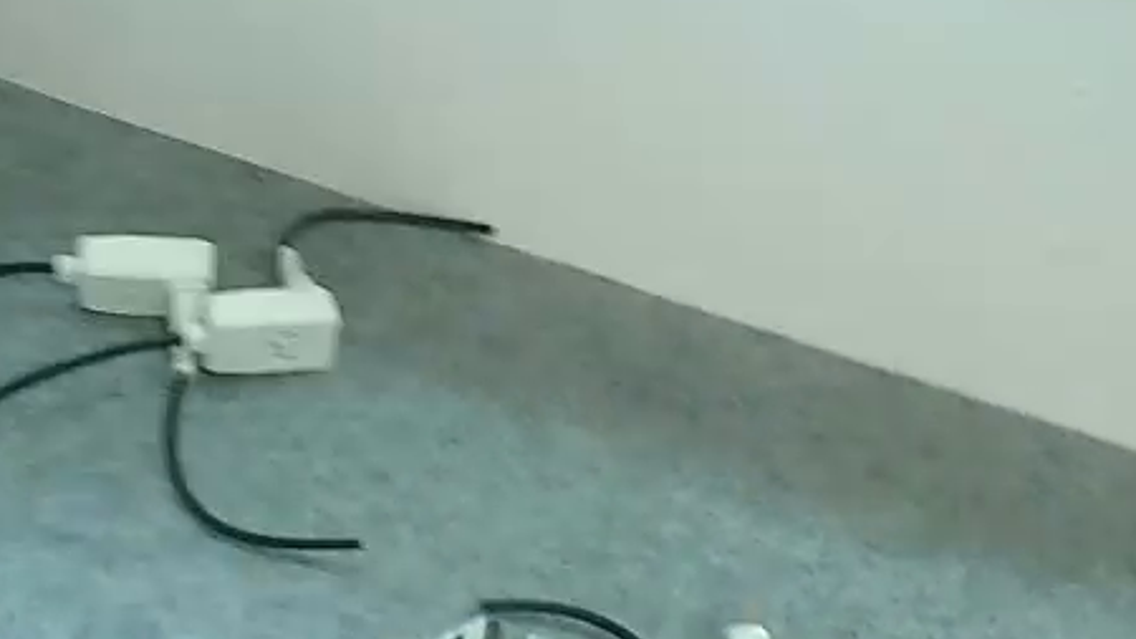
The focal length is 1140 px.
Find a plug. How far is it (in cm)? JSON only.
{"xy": [122, 274], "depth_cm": 47.3}
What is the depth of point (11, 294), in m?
0.483
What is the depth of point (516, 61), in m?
0.521
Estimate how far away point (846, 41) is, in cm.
47.3
